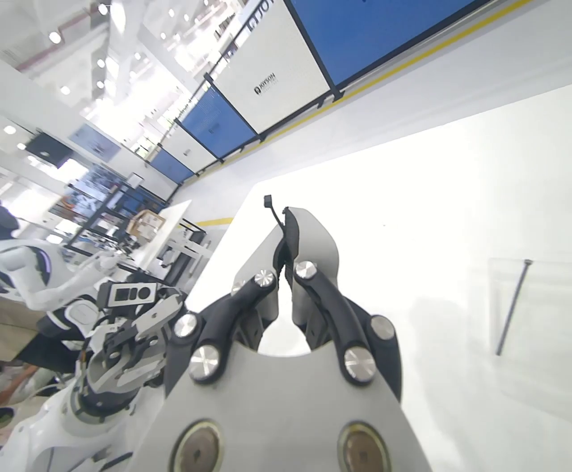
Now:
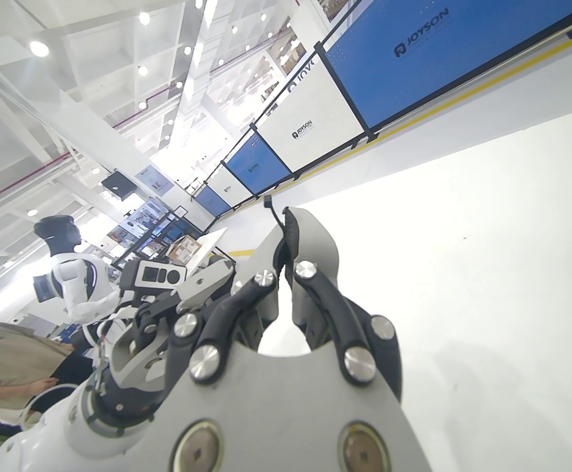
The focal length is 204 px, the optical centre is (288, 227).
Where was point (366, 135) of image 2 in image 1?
[332, 93]
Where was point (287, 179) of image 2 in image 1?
[252, 140]
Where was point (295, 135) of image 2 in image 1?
[257, 90]
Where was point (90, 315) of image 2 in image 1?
[54, 302]
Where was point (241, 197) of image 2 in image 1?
[204, 162]
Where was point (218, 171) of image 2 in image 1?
[174, 131]
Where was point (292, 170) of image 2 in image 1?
[257, 132]
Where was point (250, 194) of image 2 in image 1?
[214, 158]
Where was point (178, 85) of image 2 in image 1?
[102, 9]
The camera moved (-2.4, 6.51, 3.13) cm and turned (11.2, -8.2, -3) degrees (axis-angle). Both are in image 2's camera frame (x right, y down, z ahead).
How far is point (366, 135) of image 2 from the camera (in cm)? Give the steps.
In image 1: (332, 93)
Lens distortion: small
Corrected for the turn = (332, 93) rotated by (-11.2, 8.2, 3) degrees = (363, 143)
Parallax in y = 143 − 135 = 8 px, too small to triangulate
Estimated depth ≈ 240.4 cm
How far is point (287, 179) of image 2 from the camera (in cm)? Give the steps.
In image 1: (252, 140)
Lens distortion: small
Corrected for the turn = (252, 140) rotated by (-11.2, 8.2, 3) degrees = (286, 184)
Parallax in y = 184 − 179 = 5 px, too small to triangulate
Estimated depth ≈ 344.7 cm
